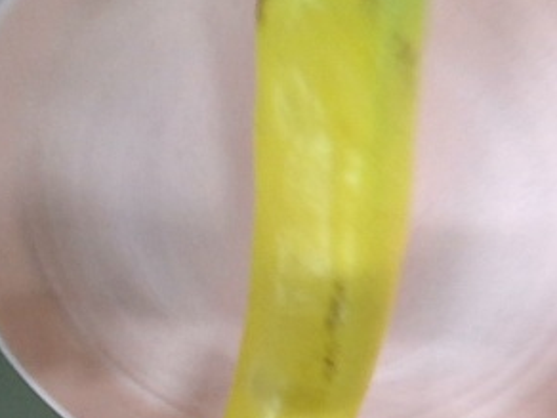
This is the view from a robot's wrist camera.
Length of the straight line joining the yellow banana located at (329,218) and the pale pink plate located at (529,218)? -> 7.9 centimeters
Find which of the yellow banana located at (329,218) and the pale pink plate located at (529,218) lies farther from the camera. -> the pale pink plate
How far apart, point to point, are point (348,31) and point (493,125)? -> 6.8 centimeters
